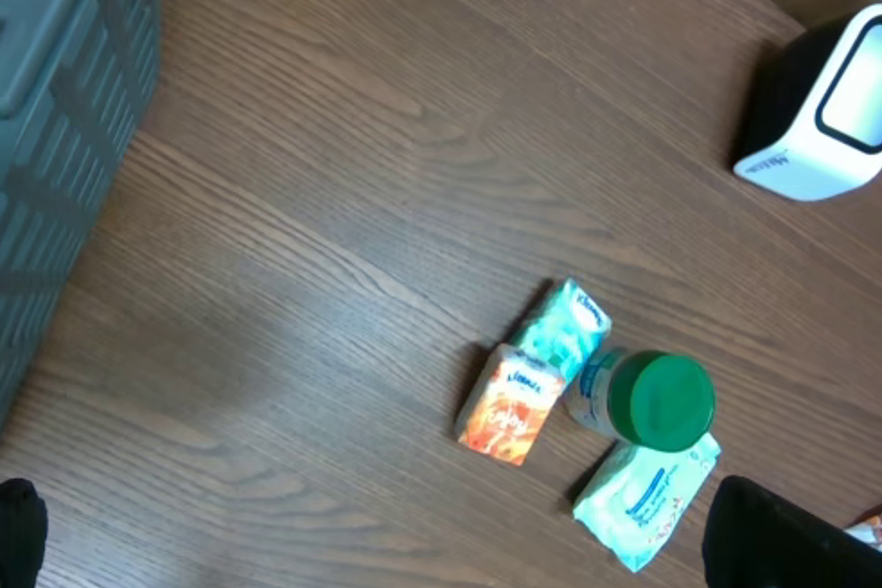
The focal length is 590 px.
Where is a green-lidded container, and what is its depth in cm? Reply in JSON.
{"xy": [643, 396], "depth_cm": 37.9}
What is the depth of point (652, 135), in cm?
47.4
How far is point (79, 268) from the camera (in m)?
0.39
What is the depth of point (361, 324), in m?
0.42
